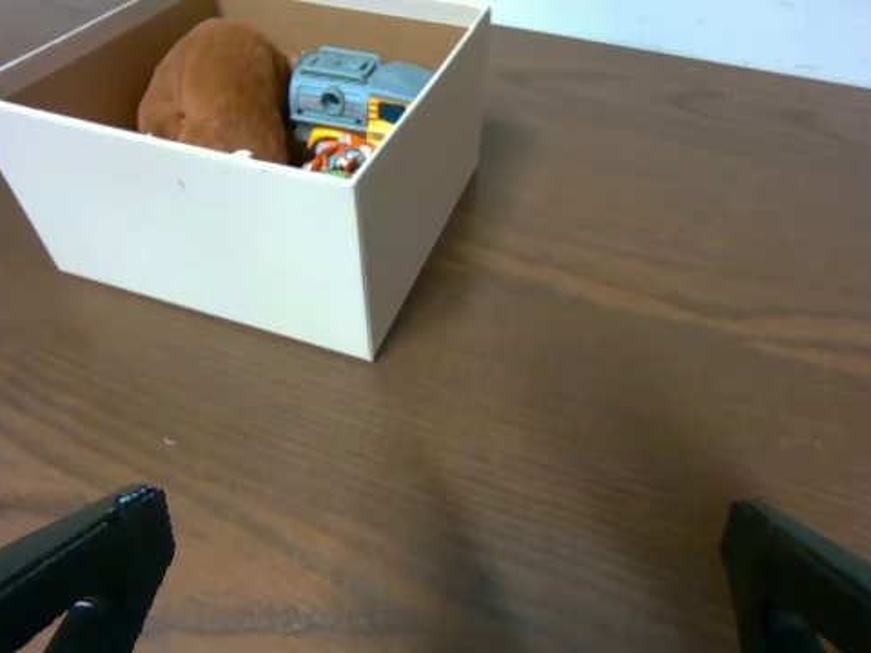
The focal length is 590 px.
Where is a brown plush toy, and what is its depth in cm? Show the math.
Location: (218, 89)
Endpoints: (157, 69), (286, 98)
Apparent size = √((286 - 157)² + (98 - 69)²) = 132 px
True size ≈ 7.0 cm
Distance = focal length · true size / apparent size = 590 · 7.0 / 132 = 31.3 cm
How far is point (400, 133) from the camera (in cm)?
23.5
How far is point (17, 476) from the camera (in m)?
0.24
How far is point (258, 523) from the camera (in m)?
0.23
